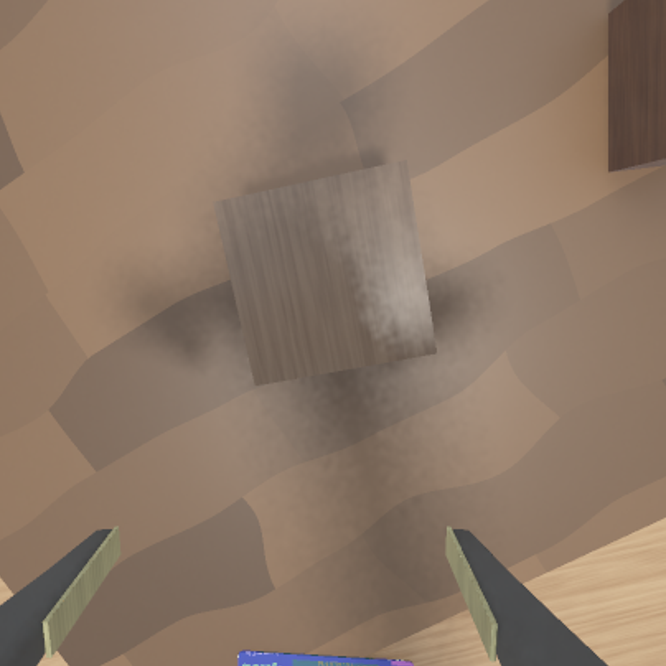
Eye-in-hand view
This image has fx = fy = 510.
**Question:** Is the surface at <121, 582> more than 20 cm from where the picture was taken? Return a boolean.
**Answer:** true

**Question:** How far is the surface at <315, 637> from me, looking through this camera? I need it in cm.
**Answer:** 24.6 cm from the camera.

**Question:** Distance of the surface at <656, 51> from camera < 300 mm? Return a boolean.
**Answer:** true

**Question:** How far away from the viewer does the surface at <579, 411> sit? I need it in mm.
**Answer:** About 224 mm.

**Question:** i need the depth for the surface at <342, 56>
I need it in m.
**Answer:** Its depth is about 0.199 m.

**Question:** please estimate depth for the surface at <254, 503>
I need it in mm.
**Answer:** Maybe 234 mm.

